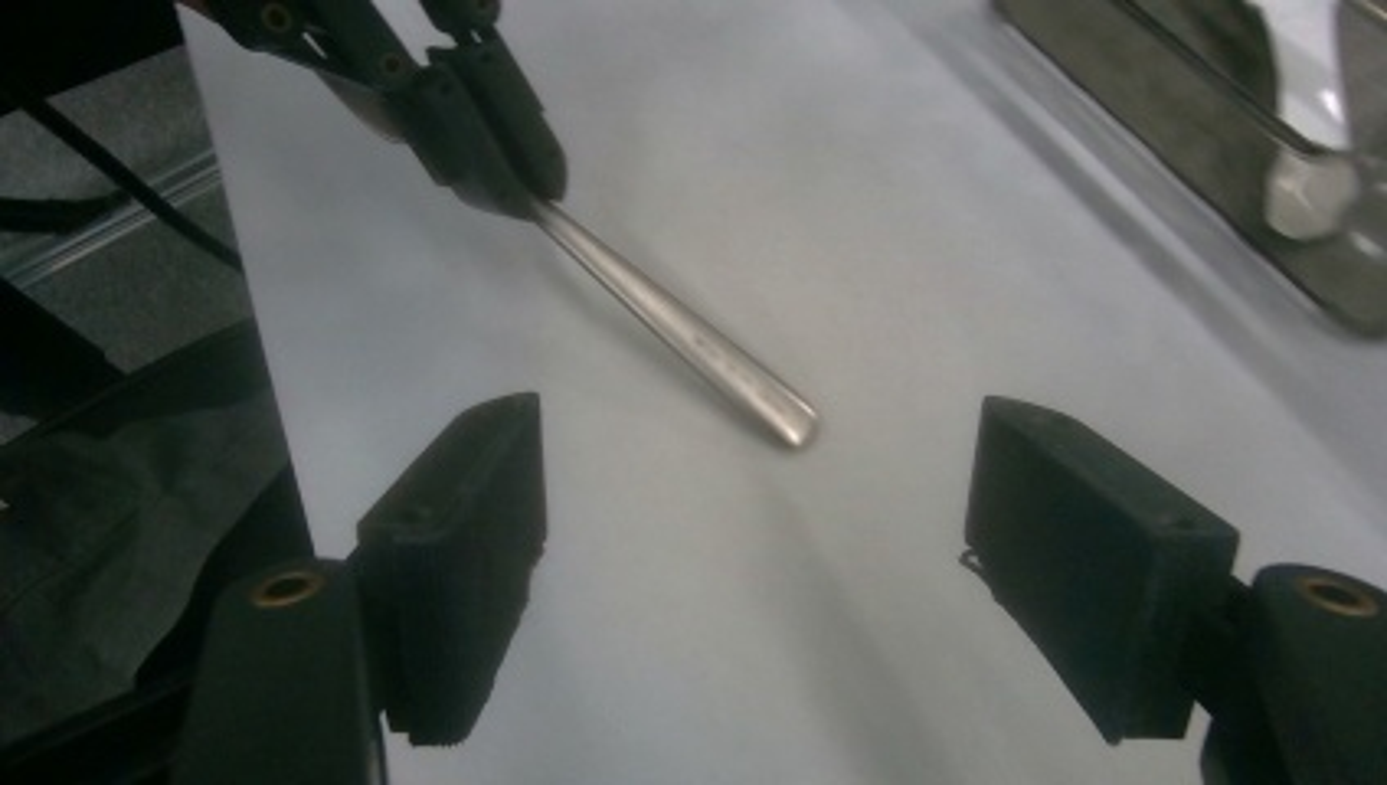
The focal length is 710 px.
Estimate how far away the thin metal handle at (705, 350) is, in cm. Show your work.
True span ≈ 9.3 cm
Opposite edges: (537, 220), (811, 433)
Apparent span = √((811 − 537)² + (433 − 220)²) = 347 px
Distance = focal length × true span / apparent span = 710 × 9.3 / 347 = 19.0 cm
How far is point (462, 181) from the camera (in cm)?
17.6
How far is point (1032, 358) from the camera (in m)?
0.180
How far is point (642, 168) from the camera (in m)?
0.223
